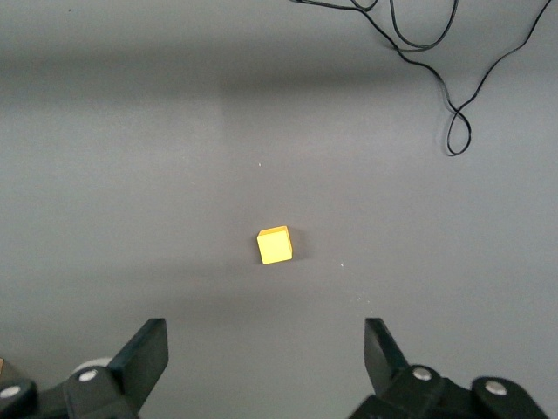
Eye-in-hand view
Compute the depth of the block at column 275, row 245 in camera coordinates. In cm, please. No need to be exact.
Around 57 cm.
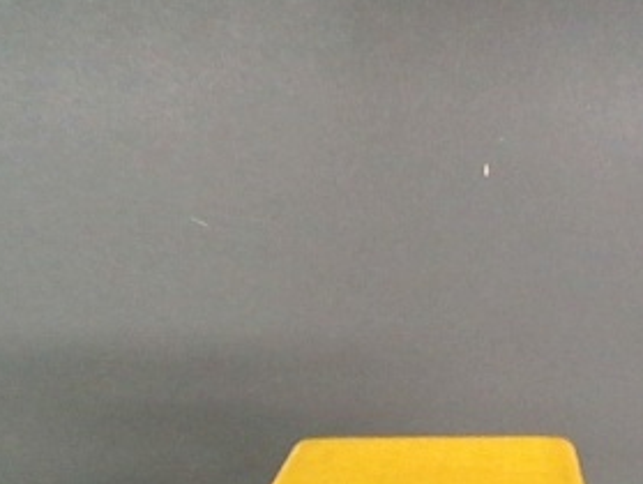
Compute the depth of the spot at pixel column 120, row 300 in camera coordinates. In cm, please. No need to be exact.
Around 41 cm.
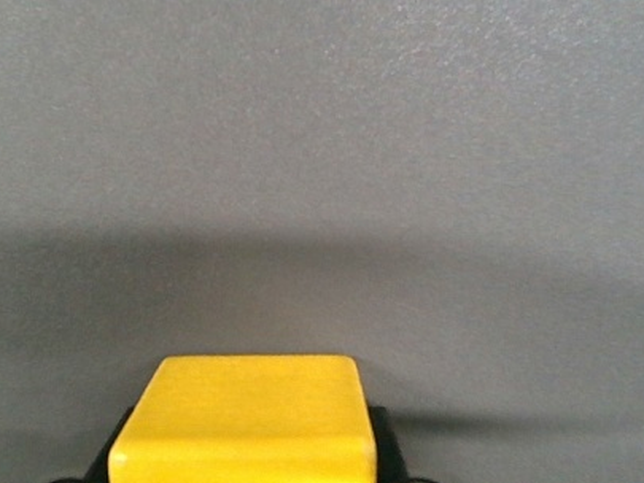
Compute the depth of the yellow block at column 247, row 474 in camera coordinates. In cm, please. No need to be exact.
Around 11 cm.
